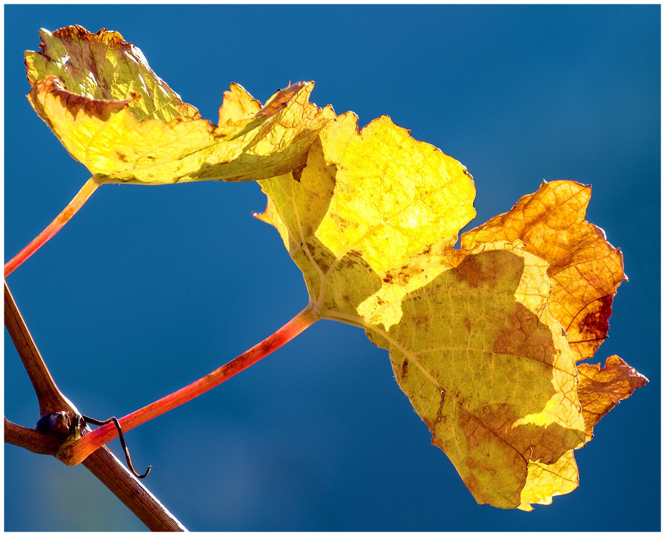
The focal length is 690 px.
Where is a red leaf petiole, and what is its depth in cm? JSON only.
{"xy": [188, 391], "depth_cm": 17.2}
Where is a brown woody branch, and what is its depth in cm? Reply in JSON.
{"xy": [50, 443], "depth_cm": 16.7}
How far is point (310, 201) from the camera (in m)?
0.171
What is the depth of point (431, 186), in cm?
15.7
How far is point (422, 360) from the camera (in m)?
0.170
